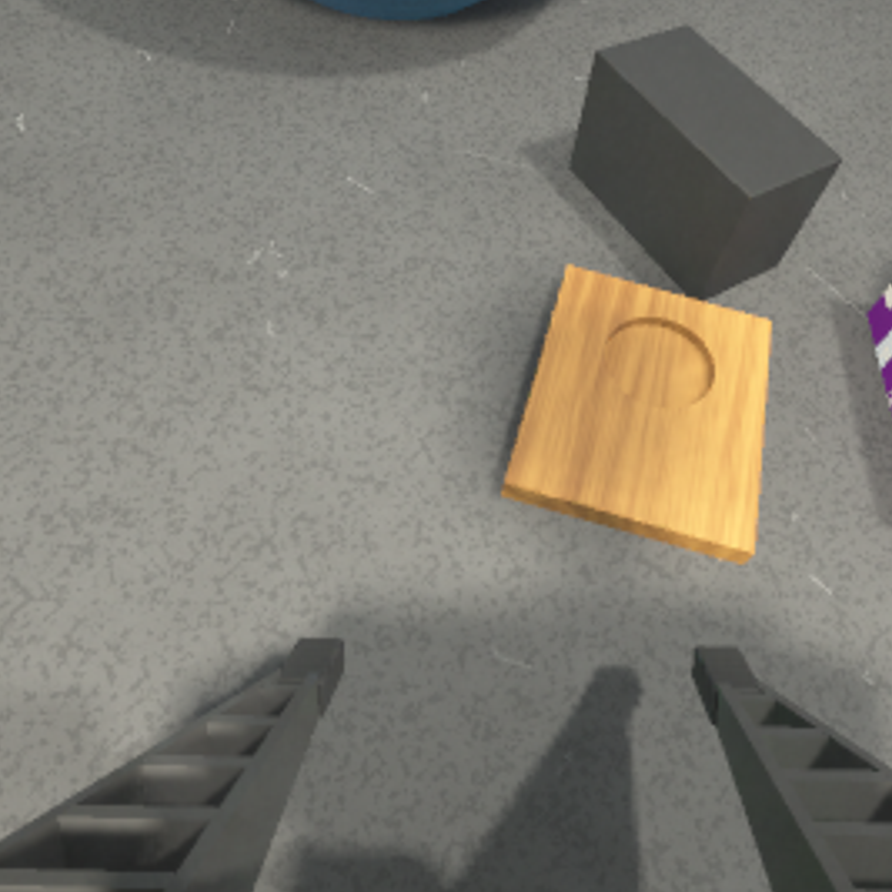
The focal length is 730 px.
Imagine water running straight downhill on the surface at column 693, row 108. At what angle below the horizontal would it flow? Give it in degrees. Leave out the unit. 1
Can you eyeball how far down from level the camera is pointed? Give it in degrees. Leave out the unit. 61
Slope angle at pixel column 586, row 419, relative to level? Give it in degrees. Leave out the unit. 0
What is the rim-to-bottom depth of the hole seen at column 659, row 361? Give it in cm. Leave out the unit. 0.4
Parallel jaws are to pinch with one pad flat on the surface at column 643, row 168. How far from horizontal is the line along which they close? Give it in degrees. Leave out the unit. 0
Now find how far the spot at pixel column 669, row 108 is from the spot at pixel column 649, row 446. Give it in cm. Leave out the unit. 10.0
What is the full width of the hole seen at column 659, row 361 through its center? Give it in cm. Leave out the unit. 3.3
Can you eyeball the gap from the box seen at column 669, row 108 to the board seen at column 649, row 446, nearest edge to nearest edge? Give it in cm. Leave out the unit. 0.5
